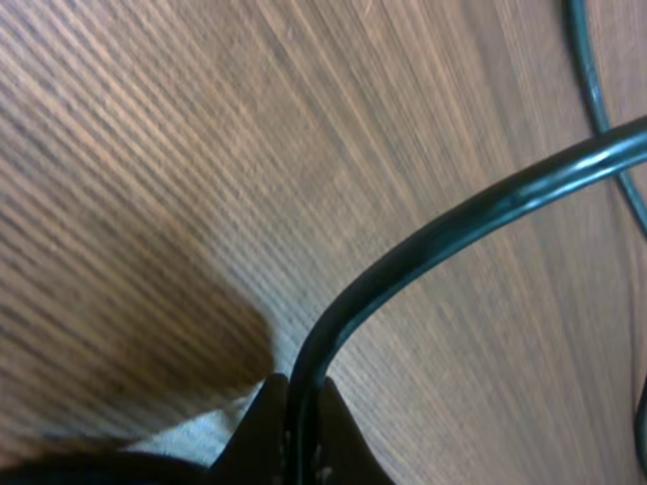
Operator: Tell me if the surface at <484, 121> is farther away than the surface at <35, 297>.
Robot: Yes.
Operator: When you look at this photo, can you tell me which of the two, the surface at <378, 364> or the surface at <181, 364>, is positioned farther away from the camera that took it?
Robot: surface at <378, 364>
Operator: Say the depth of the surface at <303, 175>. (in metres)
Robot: 0.10
